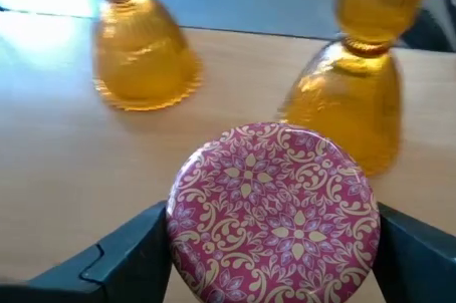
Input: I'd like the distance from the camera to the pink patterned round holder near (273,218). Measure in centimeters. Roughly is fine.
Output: 9 cm, roughly.
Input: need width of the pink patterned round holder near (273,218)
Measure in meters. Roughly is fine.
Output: roughly 0.06 m
